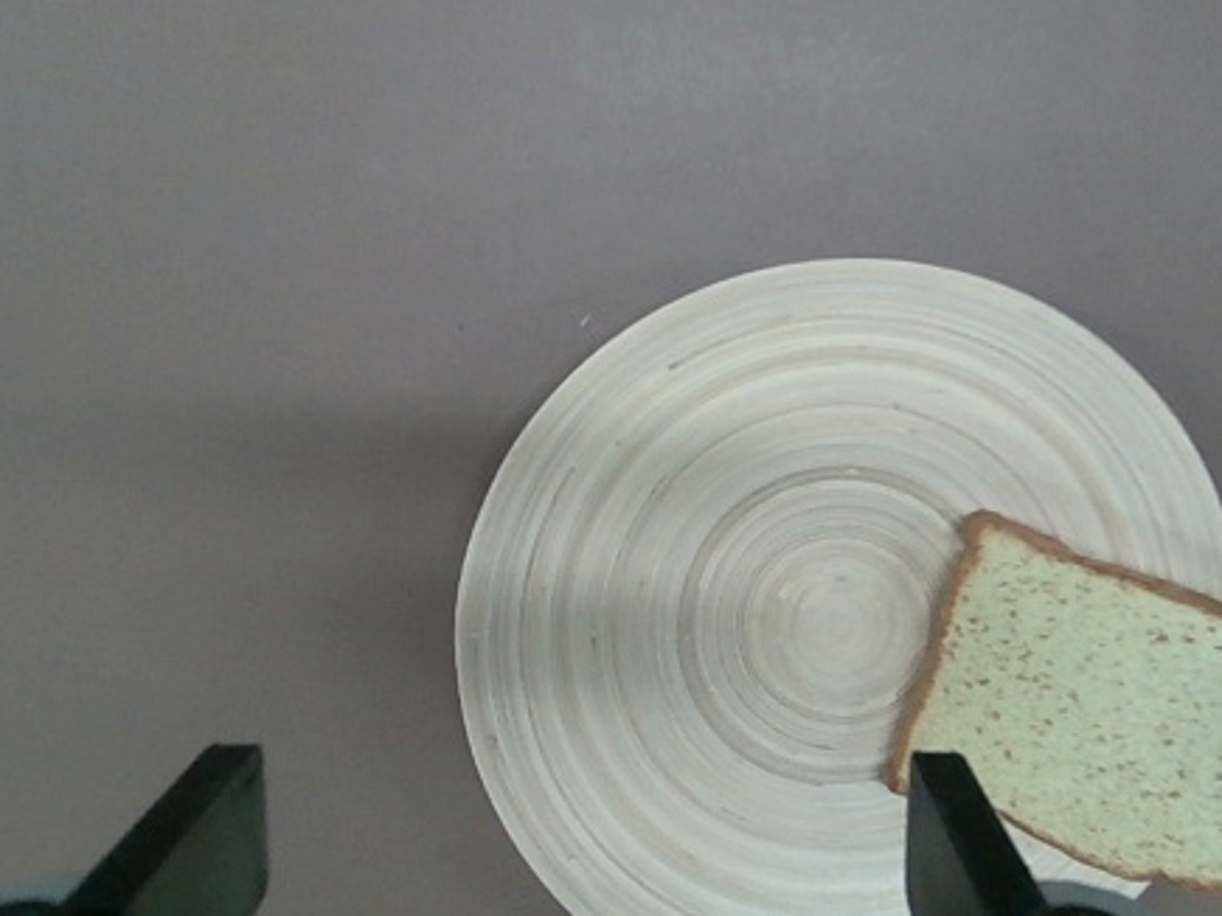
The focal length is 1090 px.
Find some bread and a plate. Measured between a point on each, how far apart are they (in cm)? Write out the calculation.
Bread: pixel (1136, 726), depth ≈ 40.1 cm
Plate: pixel (712, 557), depth ≈ 43.7 cm
Difference in the image plane ≈ 16.6 cm
Depth difference = 43.7 - 40.1 = 3.6 cm
Straight-line distance = √(difference in the image plane² + depth difference²) = √(16.6² + 3.6²) = 17.0 cm
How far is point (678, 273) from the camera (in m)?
0.436
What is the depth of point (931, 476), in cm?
43.0
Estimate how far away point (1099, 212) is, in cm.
43.2
